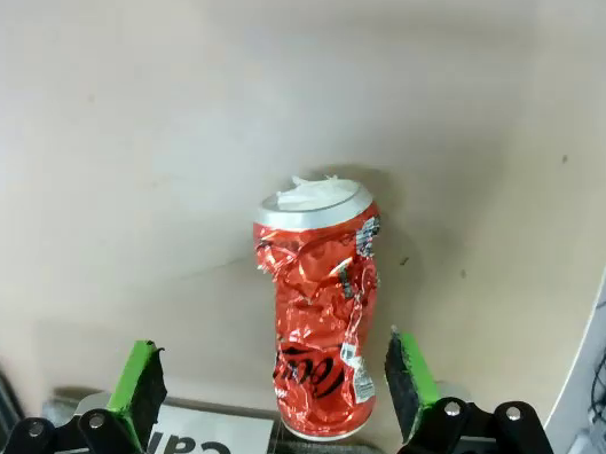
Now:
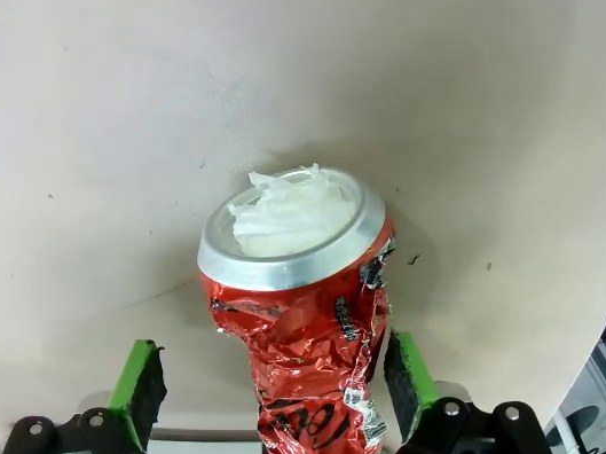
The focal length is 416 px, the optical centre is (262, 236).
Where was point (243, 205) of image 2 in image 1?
[283, 195]
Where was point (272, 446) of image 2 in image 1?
[281, 395]
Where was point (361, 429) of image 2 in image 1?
[352, 383]
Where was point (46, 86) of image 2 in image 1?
[163, 106]
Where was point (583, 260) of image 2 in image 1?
[550, 280]
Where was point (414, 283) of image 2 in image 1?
[404, 281]
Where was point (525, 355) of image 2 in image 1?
[504, 367]
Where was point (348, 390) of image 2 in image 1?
[344, 345]
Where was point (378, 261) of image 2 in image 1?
[368, 236]
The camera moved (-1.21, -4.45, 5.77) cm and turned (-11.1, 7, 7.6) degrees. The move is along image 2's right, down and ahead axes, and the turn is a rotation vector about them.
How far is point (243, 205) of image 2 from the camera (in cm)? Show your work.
Match in image 1: (283, 195)
Lens distortion: small
Corrected for the turn = (283, 195) rotated by (11.1, -7, -7.6) degrees = (221, 112)
Disparity in y = 112 − 205 = -93 px
Pixels from centre = 112 − 236 = -124 px
Depth = (focal length × move down − pixels from centre × move ahead) / disparity = (416 × (-4.45) − (-124) × 5.77) / (-93) = (-1851.2 − (-715.48)) / (-93) = -1135.72 / (-93) = 12.2 cm
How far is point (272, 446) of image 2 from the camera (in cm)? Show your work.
Match in image 1: (281, 395)
Lens distortion: too large to triangulate
Depth by eye ≈ 15.7 cm
